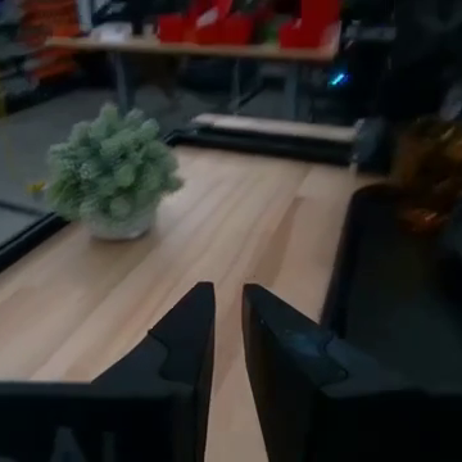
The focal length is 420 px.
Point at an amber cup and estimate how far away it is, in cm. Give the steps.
Pixel: (440, 145)
Opposite edges: (407, 225), (449, 121)
Apparent size = sqrt((449 - 407)^2 + (225 - 121)^2) = 112 px
True size: about 12.7 cm
Distance = focal length * true size / apparent size = 420 * 12.7 / 112 = 47.6 cm
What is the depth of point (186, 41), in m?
2.121
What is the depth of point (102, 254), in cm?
47.1
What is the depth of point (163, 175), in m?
0.447
